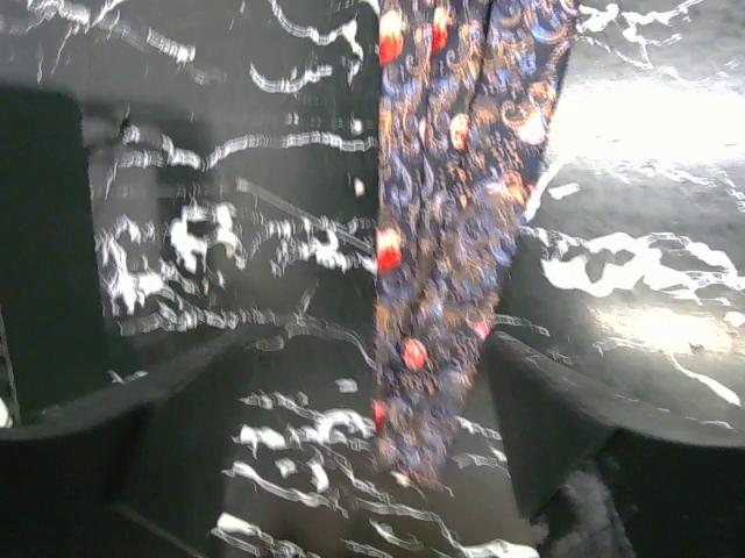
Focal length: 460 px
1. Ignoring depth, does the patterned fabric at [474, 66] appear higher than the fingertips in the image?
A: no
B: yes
B
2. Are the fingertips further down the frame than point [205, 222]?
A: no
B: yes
B
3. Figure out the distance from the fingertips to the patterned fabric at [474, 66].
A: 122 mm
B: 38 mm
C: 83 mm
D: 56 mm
A
